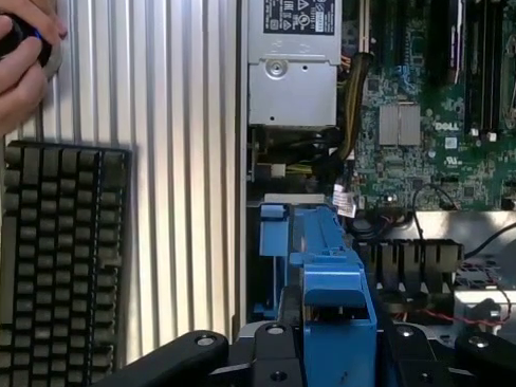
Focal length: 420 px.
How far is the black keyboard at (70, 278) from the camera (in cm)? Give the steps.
Actual size: about 12.1 cm
Opposite edges: (0, 276), (118, 281)
Size in pixels = sqrt((118 - 0)^2 + (281 - 276)^2) = 118 px
Depth = focal length * actual size / size in pixels = 420 * 12.1 / 118 = 43.1 cm
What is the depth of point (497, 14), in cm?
44.5
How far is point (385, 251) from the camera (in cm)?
38.4
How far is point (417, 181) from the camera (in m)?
0.457
